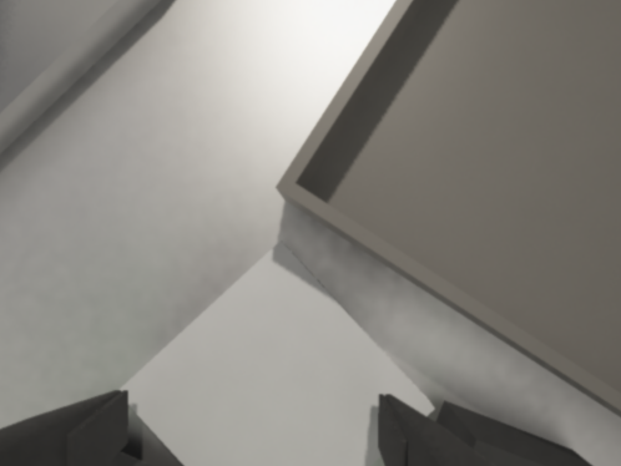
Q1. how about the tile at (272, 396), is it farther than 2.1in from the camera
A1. Yes

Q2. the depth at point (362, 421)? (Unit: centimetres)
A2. 13.4cm

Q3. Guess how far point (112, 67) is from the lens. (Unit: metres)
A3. 0.145m

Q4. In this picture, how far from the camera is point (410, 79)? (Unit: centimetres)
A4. 14.1cm

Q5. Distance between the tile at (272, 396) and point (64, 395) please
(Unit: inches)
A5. 3.3in

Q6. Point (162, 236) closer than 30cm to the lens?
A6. Yes

